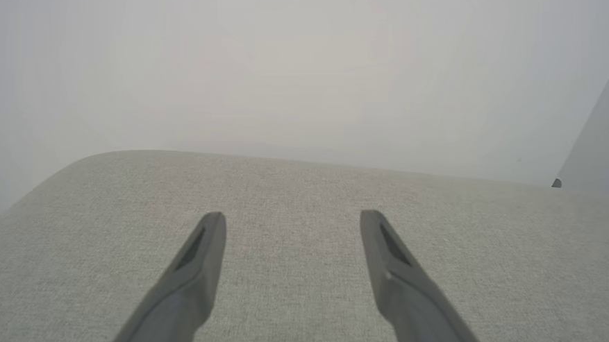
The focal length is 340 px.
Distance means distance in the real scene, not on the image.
Query: Determine the distance from the spot at [148, 67] to the spot at [471, 173].
Result: 69.8 cm
Query: From where this photo was taken, how far away is the spot at [164, 57]?
Result: 63.4 cm
Query: How far is the spot at [471, 173] from me, looking through this camera?
Result: 74.4 cm
Query: which one is more distant the spot at [148, 67] or the spot at [185, 185]
Result: the spot at [148, 67]
Query: What's the range from the camera to the spot at [128, 29]?
Result: 61.0 cm
Query: What is the depth value of the spot at [443, 81]?
Result: 64.5 cm
Query: The spot at [373, 91] — depth?
Result: 65.6 cm
Query: Quick check: how far is the spot at [128, 29] from the spot at [164, 57]?
Result: 7.9 cm
